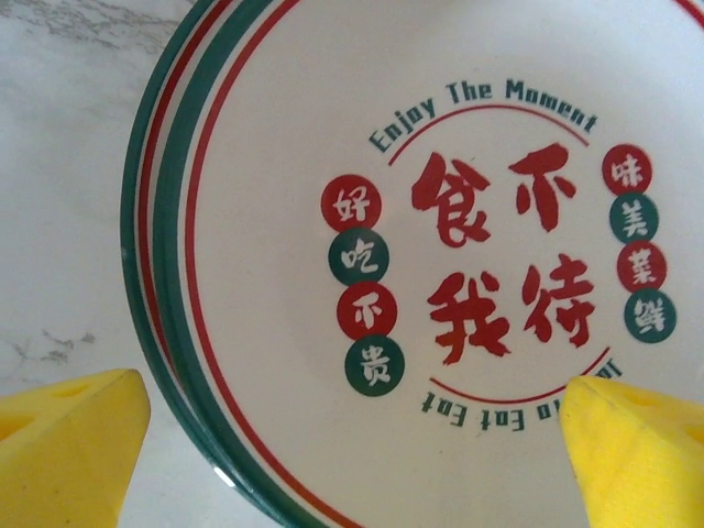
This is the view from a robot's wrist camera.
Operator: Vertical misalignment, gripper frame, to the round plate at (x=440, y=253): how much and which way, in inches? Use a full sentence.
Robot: Looking through the wrist camera, the vertical separation between the gripper's forward line and the round plate at (x=440, y=253) is 0.6 inches up.
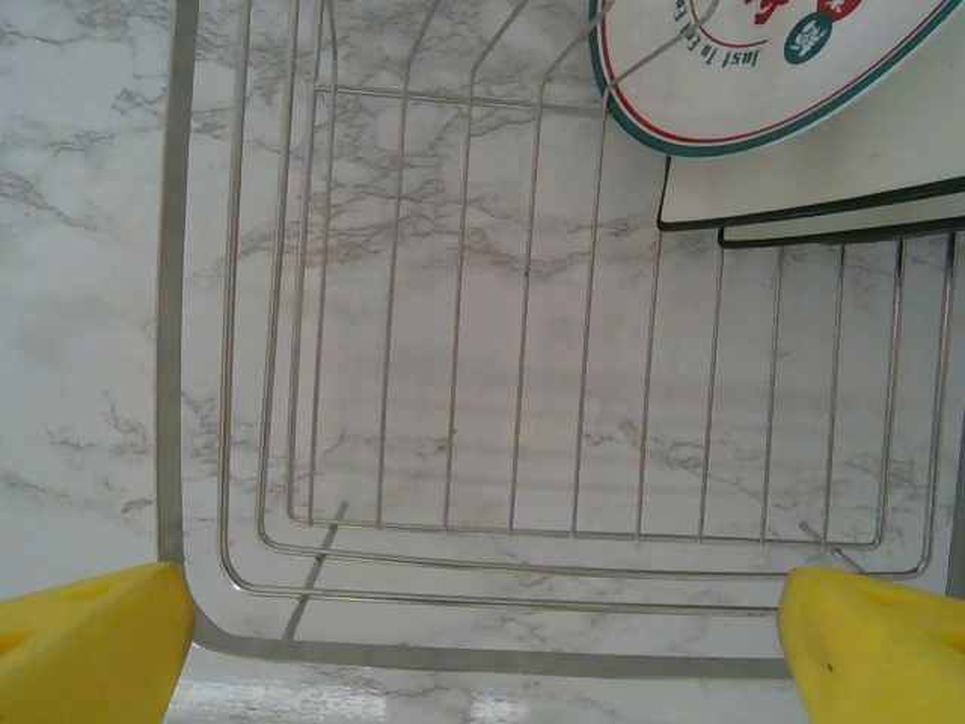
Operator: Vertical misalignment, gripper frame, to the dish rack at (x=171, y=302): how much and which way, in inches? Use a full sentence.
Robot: Looking through the wrist camera, the vertical separation between the gripper's forward line and the dish rack at (x=171, y=302) is 0.6 inches up.
